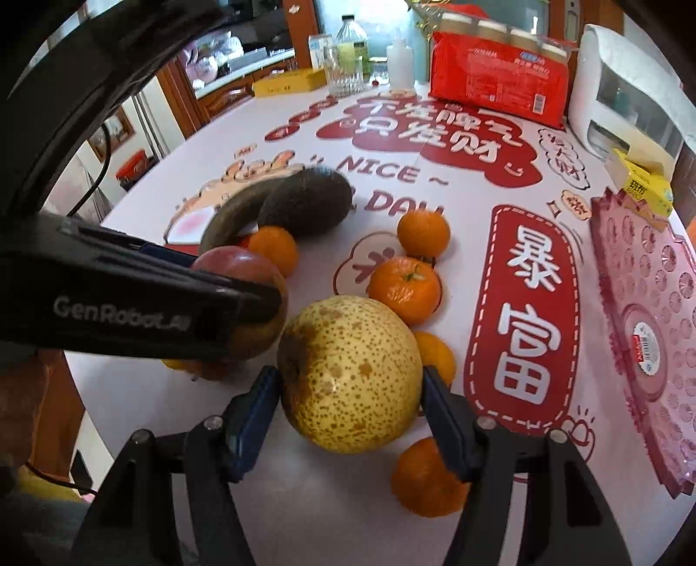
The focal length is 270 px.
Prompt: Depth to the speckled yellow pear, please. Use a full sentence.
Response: The scene depth at the speckled yellow pear is 3.7 inches.

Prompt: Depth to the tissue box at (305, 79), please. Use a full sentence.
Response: The scene depth at the tissue box at (305, 79) is 18.2 inches.

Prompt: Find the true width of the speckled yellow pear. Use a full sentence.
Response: To fit around the speckled yellow pear, the fingers should spread 2.2 inches.

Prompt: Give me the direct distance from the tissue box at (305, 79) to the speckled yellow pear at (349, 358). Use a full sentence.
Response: The distance separating the tissue box at (305, 79) and the speckled yellow pear at (349, 358) is roughly 26.0 inches.

